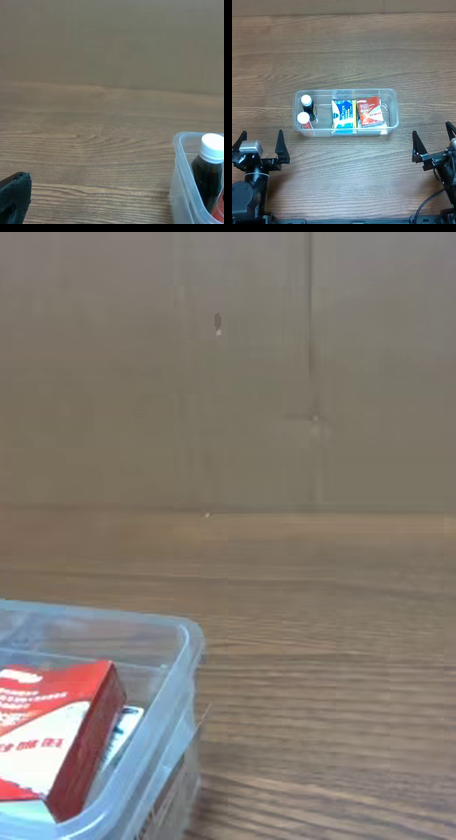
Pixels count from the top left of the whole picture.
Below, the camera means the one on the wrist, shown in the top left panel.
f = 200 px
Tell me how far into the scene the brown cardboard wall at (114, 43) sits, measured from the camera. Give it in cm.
55.2 cm
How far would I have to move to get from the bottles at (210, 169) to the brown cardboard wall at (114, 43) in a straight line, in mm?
433 mm
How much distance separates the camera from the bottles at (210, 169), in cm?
21.1 cm
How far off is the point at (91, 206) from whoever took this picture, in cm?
27.0 cm
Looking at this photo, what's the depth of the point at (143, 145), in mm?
384 mm
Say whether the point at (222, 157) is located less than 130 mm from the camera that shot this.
No
